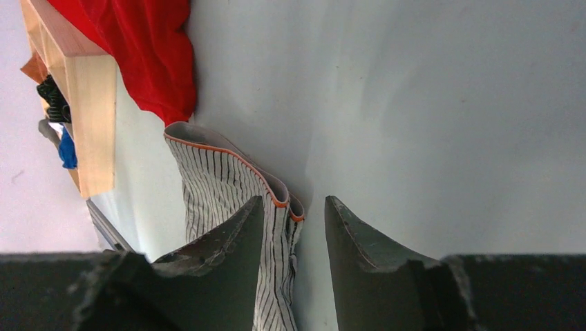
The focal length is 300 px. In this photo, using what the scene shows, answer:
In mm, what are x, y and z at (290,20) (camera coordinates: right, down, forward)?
(-3, -86, 173)

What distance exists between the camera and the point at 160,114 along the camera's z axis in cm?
31.1

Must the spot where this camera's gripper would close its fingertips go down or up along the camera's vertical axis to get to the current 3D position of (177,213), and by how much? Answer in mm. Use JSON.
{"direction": "down", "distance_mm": 44}

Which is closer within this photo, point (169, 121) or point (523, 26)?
point (523, 26)

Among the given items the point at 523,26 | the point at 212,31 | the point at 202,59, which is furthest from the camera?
the point at 202,59

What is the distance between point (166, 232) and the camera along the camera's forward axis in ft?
1.444

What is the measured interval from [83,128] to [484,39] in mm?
478

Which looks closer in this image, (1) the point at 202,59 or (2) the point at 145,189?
(1) the point at 202,59

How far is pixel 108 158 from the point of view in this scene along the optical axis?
0.497 metres

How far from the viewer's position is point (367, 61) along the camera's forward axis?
149 millimetres

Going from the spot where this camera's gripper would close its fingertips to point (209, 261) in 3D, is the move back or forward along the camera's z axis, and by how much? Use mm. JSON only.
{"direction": "back", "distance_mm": 81}

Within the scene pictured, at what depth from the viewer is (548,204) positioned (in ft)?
0.384

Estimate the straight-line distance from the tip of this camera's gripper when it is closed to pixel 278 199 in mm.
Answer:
60

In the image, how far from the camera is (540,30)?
10.3cm

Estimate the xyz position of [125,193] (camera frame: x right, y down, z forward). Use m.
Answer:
(-0.302, 0.047, 0.524)

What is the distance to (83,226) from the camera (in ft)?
2.764

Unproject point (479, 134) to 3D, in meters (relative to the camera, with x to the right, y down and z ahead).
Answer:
(0.079, -0.014, 0.126)

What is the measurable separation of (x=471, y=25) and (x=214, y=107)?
7.72 inches

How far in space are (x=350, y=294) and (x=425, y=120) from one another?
0.093 meters

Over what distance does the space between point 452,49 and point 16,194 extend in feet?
3.051

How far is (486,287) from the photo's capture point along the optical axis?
0.032 metres

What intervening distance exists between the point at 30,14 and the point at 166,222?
1.114 ft

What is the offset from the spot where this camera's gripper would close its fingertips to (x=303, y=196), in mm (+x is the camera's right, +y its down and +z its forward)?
(6, 4, 64)

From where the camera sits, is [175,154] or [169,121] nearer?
[175,154]

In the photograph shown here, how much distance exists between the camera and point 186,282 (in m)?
0.047

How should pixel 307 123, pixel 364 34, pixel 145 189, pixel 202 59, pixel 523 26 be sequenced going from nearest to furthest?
pixel 523 26 < pixel 364 34 < pixel 307 123 < pixel 202 59 < pixel 145 189

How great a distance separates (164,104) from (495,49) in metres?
0.251
